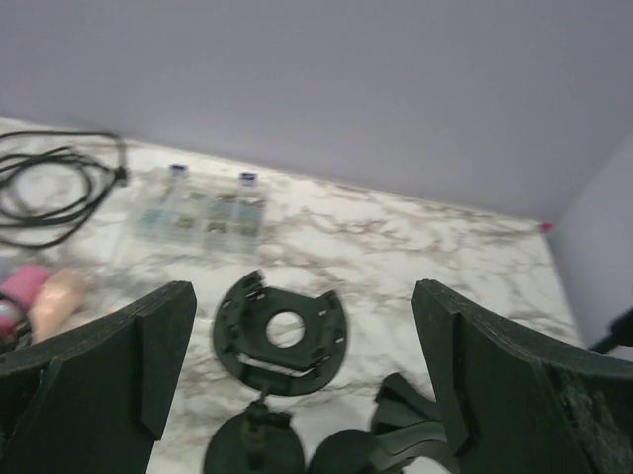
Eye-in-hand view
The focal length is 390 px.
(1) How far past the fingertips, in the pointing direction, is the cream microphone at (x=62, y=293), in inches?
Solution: I'd say 6.8 in.
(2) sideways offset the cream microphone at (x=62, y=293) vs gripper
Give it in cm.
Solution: Something like 30.6 cm to the left.
